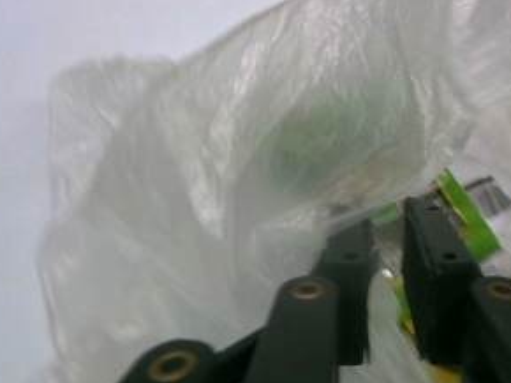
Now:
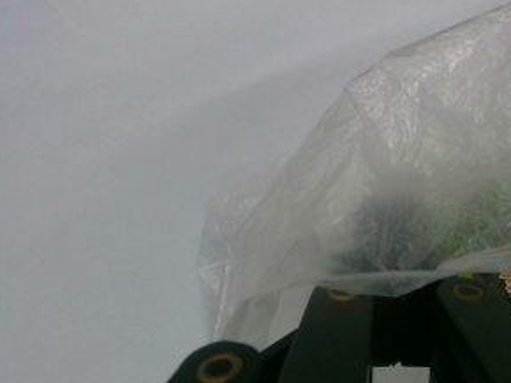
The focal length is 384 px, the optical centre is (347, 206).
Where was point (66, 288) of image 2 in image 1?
out of view
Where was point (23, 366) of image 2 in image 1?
out of view
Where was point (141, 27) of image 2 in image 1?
out of view
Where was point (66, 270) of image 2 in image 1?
out of view
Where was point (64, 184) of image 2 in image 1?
out of view
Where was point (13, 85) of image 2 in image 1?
out of view
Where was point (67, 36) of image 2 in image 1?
out of view
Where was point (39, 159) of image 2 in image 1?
out of view
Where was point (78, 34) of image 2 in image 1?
out of view
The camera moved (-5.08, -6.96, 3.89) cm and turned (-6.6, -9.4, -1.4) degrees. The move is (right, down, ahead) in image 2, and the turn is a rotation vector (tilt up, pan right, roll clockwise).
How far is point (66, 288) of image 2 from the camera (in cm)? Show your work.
Match in image 1: out of view, so can't triangulate
Depth by eye ≈ 15.8 cm
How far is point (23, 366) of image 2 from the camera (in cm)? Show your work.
Match in image 1: out of view, so can't triangulate
Depth by eye ≈ 14.8 cm
